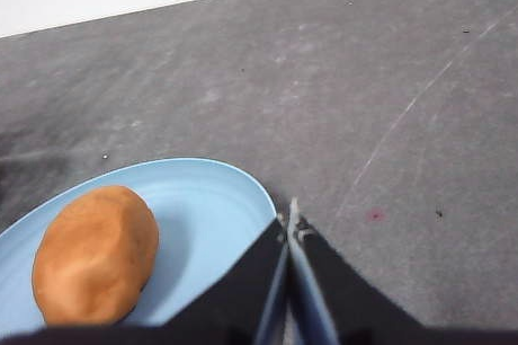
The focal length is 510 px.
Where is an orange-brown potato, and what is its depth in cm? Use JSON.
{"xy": [97, 249], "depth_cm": 25.5}
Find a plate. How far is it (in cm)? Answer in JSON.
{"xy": [210, 205], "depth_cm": 34.4}
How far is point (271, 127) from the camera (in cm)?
42.1
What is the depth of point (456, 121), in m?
0.37
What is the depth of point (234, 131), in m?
0.43
